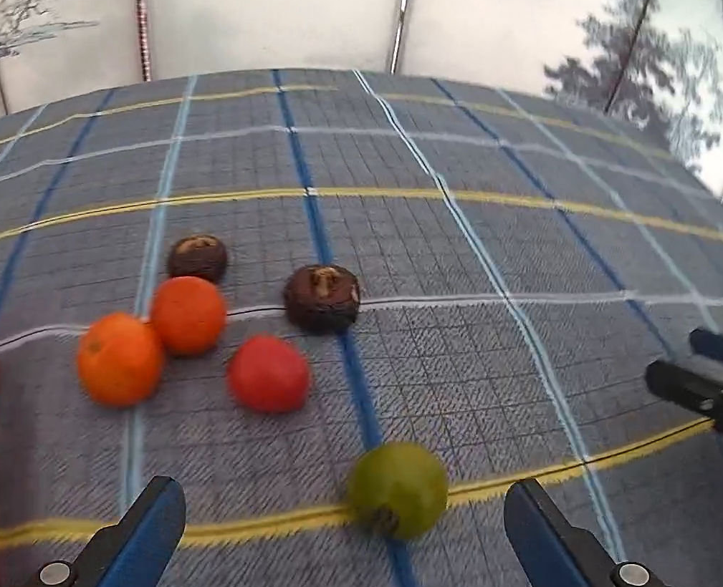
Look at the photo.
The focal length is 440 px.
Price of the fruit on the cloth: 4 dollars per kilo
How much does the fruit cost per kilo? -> 4 dollars per kilo
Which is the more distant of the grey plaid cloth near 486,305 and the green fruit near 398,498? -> the grey plaid cloth
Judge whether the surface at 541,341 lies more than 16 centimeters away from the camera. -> yep
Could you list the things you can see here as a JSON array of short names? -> ["orange fruit", "orange fruit", "red fruit", "green fruit", "dark brown round object", "dark brown round object", "checked cloth", "gripper fingers"]
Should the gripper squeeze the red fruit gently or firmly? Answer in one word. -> Gently
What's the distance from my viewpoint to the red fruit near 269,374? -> 17.0 centimeters
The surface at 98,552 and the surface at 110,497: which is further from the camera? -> the surface at 110,497
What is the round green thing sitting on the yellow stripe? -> It looks like a round green fruit with a dark spot near its base.
